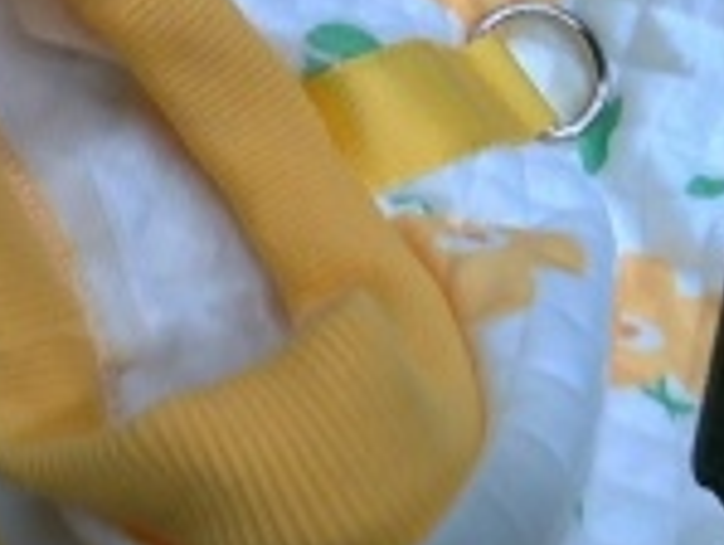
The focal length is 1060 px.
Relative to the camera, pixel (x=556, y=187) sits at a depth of 6.6 inches.
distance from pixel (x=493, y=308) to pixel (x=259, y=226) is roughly 1.2 inches
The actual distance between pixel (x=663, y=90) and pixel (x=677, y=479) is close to 2.7 inches.
